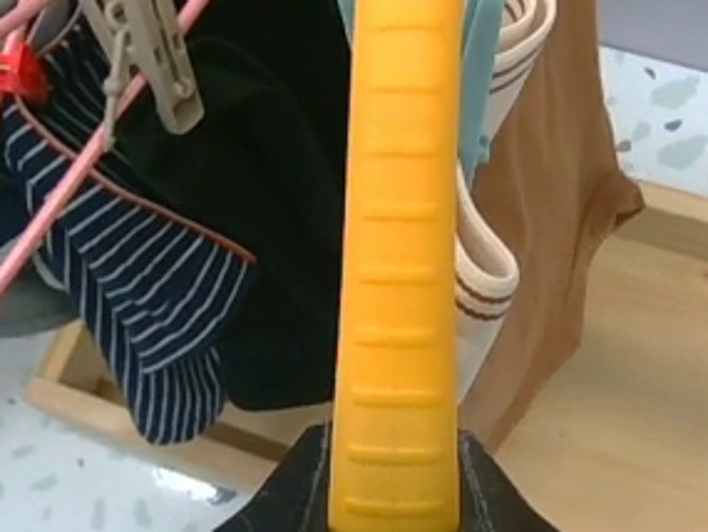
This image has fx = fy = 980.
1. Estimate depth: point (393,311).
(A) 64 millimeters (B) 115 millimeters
(B) 115 millimeters
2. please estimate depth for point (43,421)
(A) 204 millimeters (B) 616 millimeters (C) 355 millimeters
(B) 616 millimeters
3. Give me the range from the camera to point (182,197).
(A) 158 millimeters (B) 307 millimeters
(B) 307 millimeters
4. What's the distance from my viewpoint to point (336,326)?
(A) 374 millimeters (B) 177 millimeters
(A) 374 millimeters
